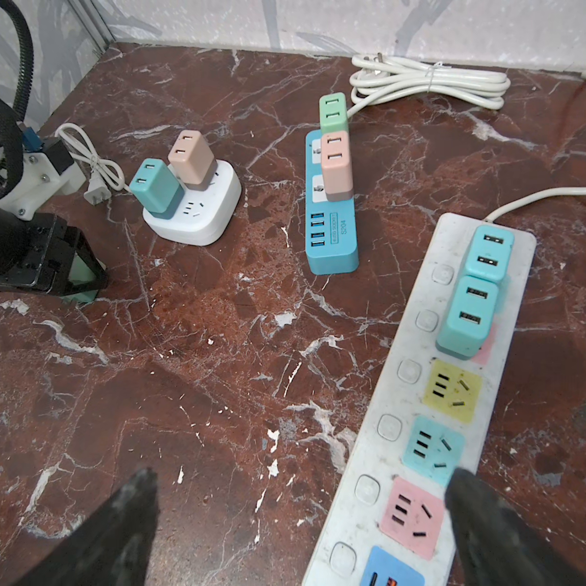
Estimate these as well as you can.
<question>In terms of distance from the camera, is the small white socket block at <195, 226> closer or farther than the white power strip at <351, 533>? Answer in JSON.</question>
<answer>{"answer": "farther"}</answer>
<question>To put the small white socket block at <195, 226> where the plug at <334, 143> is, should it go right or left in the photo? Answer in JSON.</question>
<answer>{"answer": "right"}</answer>
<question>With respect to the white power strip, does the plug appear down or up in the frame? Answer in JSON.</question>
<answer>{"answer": "up"}</answer>
